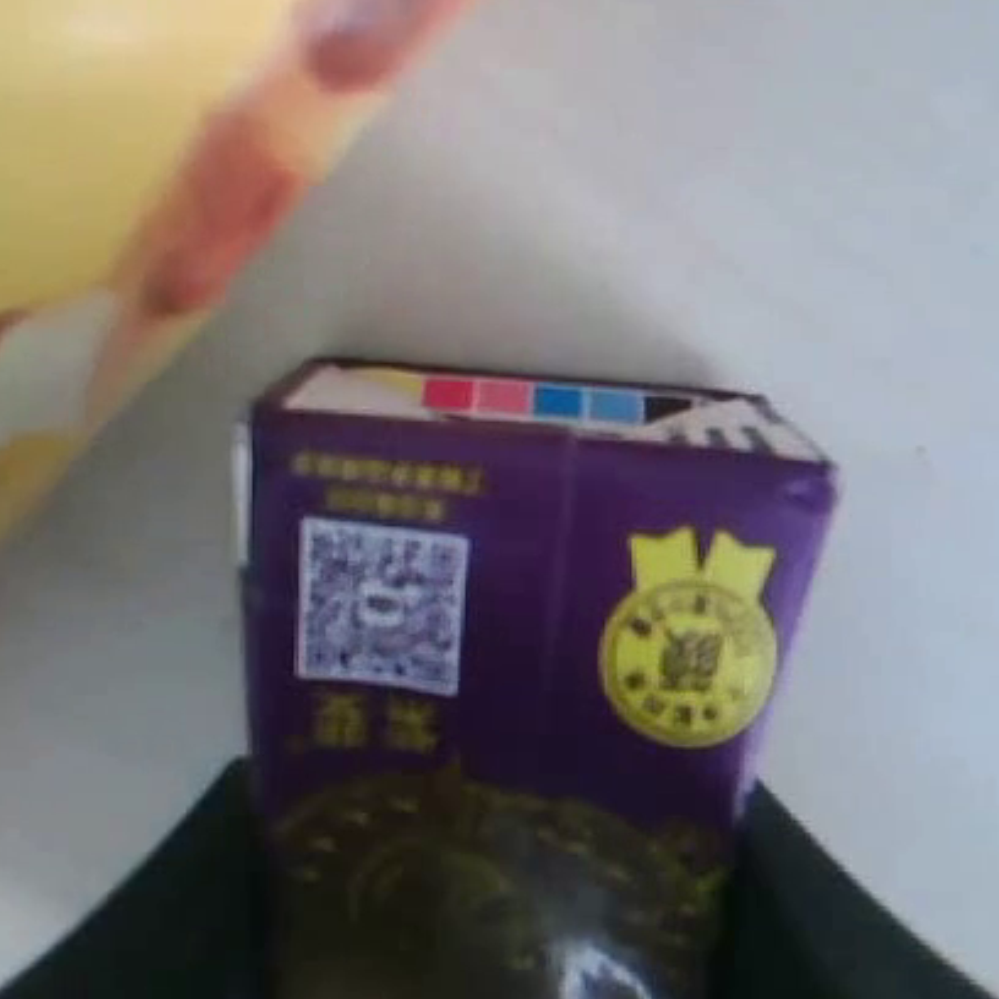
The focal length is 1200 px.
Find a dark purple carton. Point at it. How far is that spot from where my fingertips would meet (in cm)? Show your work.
Where the fingertips would meet: pixel (490, 846), depth ~ 12.0 cm
Dark purple carton: pixel (527, 701), depth ~ 8.7 cm
Forward = object depth - fingertip depth = 8.7 - 12.0 = -3.3 cm
Right of the fingertips ~ 0.3 cm
Down from the fingertips ~ -1.9 cm
Straight-line distance = sqrt(forward**2 + right**2 + down**2) = sqrt((-3.3)**2 + 0.3**2 + (-1.9)**2) = 3.8 cm
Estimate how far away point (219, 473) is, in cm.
12.6
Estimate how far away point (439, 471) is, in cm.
8.2
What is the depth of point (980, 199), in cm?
11.9
